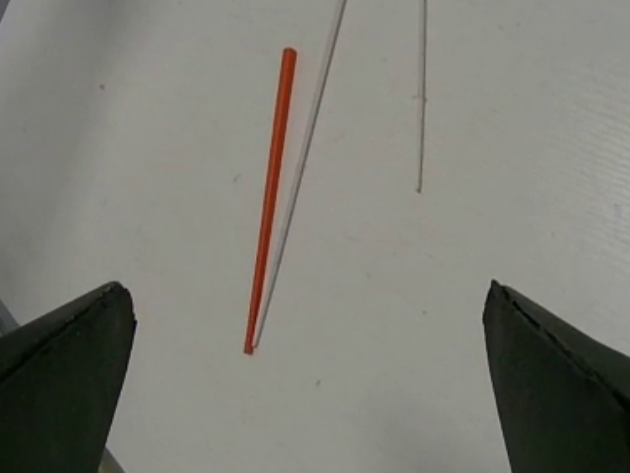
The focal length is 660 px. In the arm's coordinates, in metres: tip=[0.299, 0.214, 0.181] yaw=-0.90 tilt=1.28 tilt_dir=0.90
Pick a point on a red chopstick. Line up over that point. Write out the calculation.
Red chopstick: pixel (270, 197)
Spot straight below the gripper: (556, 366)
Error right in the image ≈ -0.160 m
Error up in the image ≈ 0.109 m
Image right, in the arm's axes = (cos(yaw), sin(yaw)) = (cos(-0.90), sin(-0.90)) = (0.622, -0.783)
Image up, in the arm's axes = (-sin(yaw), cos(yaw)) = (0.783, 0.622)
Move = error right × image right + error up × image up = -0.160 × (0.622, -0.783) + 0.109 × (0.783, 0.622) = (-0.014, 0.193) m
Target = tip + move = (0.299, 0.214) + (-0.014, 0.193) = (0.285, 0.407) m
Length of the move = √((-0.014)² + 0.193²) = 0.194 m
Lined up already (within 0.02 m)? 0.194 ≥ 0.02, so no
